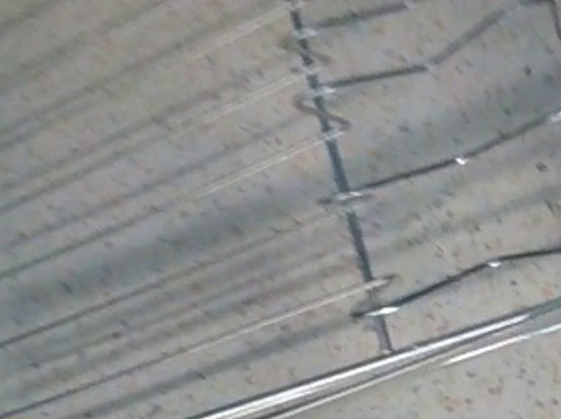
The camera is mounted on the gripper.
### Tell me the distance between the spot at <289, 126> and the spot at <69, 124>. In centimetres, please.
12.1cm.

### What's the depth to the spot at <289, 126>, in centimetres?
33.4cm.

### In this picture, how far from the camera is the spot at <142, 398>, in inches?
13.3in.

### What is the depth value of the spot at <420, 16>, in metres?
0.316m.

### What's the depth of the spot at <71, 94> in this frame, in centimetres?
39.6cm.

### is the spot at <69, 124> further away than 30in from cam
No.

